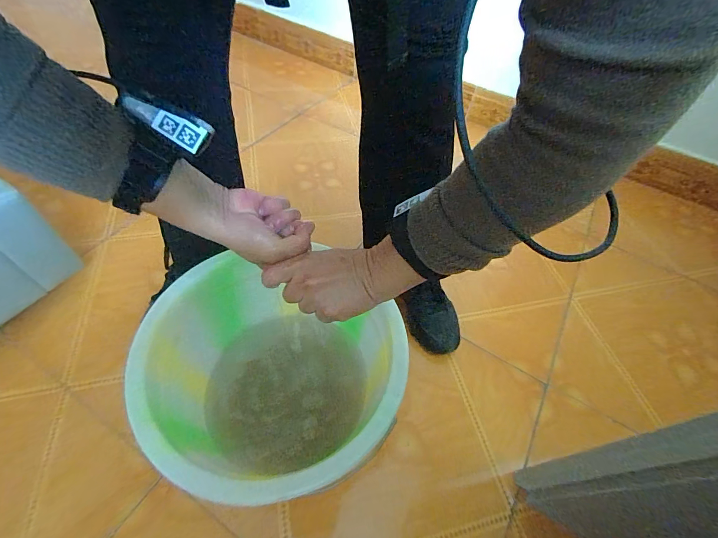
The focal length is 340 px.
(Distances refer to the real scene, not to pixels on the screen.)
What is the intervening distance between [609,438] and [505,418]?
203mm

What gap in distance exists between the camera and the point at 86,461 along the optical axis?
55.6cm

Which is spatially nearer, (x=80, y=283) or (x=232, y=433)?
(x=232, y=433)

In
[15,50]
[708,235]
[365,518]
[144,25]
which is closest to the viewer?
[15,50]

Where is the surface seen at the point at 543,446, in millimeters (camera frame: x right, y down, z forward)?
(342, 329, 625)

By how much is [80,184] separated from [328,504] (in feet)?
1.814

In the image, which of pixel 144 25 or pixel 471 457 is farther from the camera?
pixel 471 457

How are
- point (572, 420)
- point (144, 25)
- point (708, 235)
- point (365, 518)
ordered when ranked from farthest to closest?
point (708, 235) → point (572, 420) → point (365, 518) → point (144, 25)

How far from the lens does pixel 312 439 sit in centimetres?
48.2

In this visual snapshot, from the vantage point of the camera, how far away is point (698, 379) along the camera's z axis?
73.3cm

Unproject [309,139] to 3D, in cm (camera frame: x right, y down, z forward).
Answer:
(-16.3, -42.7, 112.8)

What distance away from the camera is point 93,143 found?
261mm

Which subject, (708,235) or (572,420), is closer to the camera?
(572,420)

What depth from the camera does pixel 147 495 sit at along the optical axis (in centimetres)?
53.4

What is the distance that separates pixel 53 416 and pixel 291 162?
30.77 inches

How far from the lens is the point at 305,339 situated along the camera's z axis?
1.903 feet

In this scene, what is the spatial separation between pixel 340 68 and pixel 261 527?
1514 millimetres

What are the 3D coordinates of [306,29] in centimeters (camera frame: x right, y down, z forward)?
(-22.3, -102.5, 145.7)

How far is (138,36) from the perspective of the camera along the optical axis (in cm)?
42.1

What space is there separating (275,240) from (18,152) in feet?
0.647

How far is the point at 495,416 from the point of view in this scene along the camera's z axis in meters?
0.634

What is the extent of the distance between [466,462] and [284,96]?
1415 mm

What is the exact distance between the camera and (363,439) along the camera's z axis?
1.163 feet
